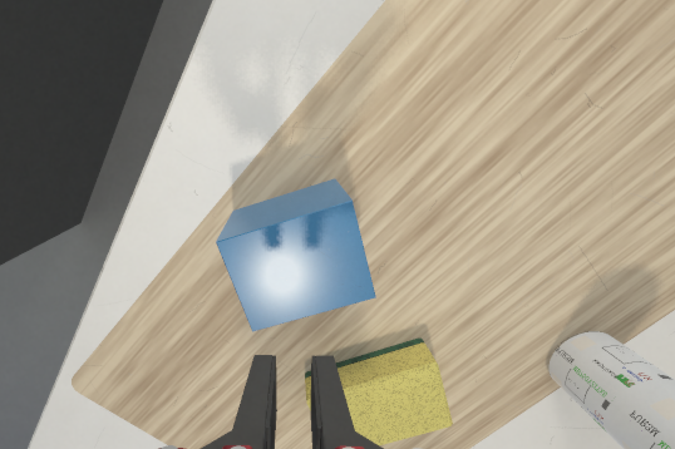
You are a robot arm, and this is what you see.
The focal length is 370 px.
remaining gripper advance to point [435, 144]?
Approx. 5.6 in.

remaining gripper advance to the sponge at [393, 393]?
Approx. 4.6 in.

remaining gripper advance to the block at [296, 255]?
Approx. 3.0 in.

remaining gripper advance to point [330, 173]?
Approx. 5.6 in.

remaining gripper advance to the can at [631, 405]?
Approx. 3.3 in.

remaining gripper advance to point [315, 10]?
Approx. 5.4 in.

